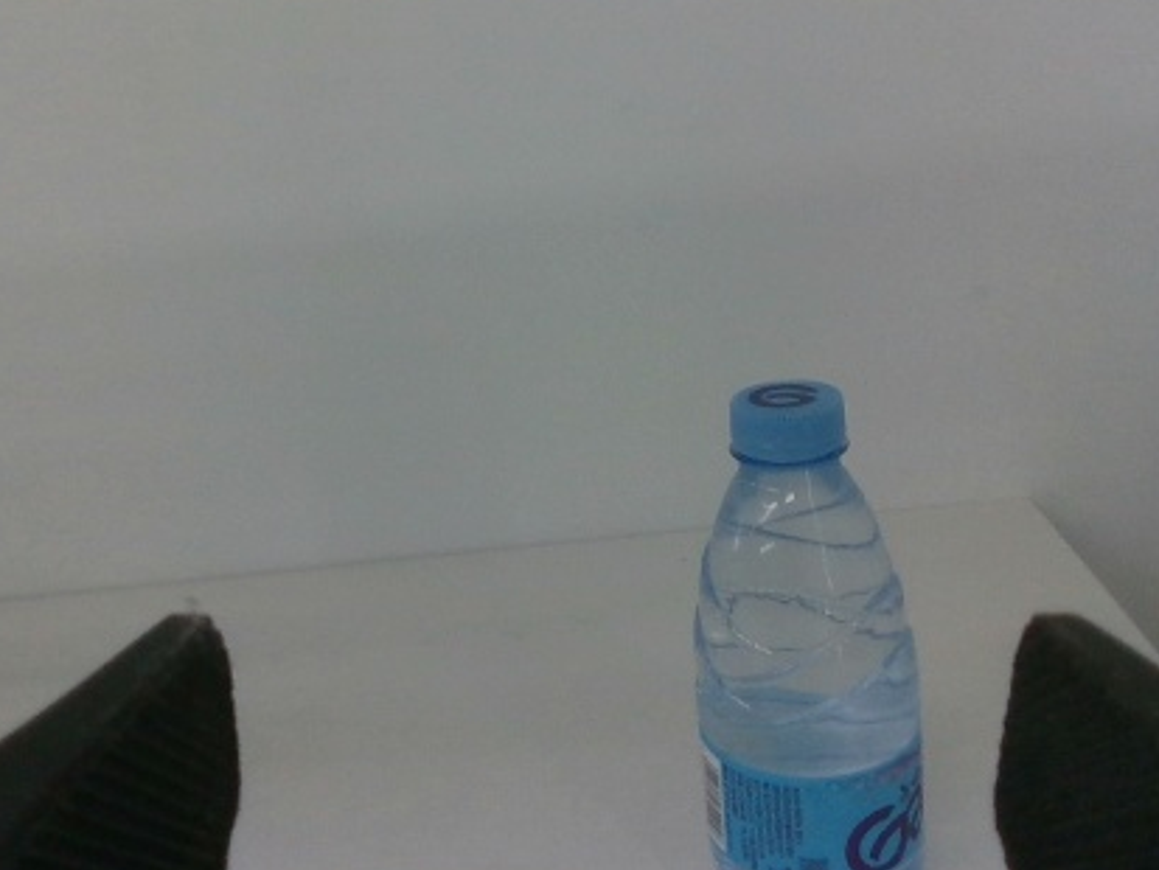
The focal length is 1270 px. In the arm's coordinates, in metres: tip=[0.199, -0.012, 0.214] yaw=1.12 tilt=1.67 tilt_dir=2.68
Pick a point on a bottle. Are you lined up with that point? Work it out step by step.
Bottle: pixel (806, 641)
Going straight down, the gripper lands: below the image
Error right in the image ≈ 0.052 m
Error up in the image ≈ 0.215 m
Image right, in the arm's axes = (cos(yaw), sin(yaw)) = (cos(1.12), sin(1.12)) = (0.436, 0.900)
Image up, in the arm's axes = (-sin(yaw), cos(yaw)) = (-0.900, 0.436)
Move = error right × image right + error up × image up = 0.052 × (0.436, 0.900) + 0.215 × (-0.900, 0.436) = (-0.171, 0.141) m
Target = tip + move = (0.199, -0.012) + (-0.171, 0.141) = (0.028, 0.129) m
Length of the move = √((-0.171)² + 0.141²) = 0.222 m
Lined up (within 0.02 m)? 0.222 ≥ 0.02, so no
